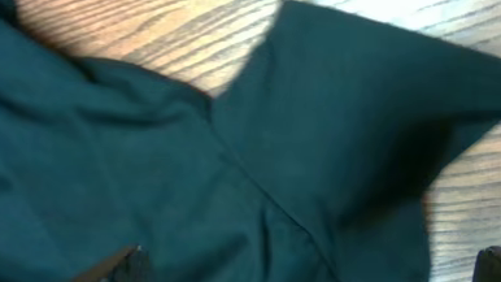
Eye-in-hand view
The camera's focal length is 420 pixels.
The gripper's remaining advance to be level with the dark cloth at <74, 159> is nineteen centimetres.
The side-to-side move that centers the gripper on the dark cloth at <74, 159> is seventeen centimetres to the left.
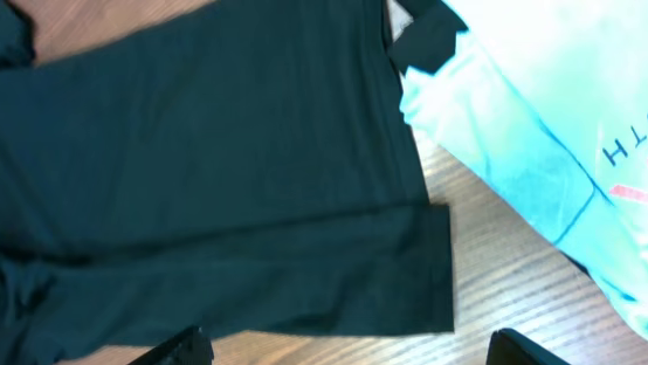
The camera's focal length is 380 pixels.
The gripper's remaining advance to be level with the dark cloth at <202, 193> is twenty-six centimetres.
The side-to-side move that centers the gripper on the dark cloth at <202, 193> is fourteen centimetres to the left.
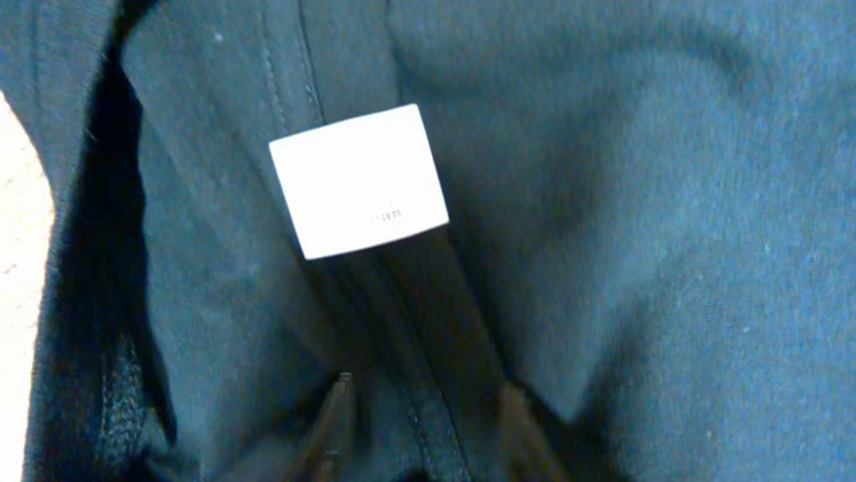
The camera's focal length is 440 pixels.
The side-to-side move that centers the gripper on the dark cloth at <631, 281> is five centimetres to the right.
